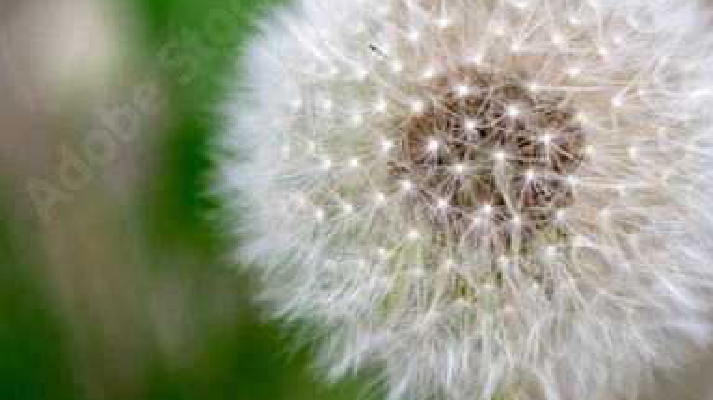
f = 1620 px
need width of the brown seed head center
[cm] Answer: 1.5 centimeters wide.
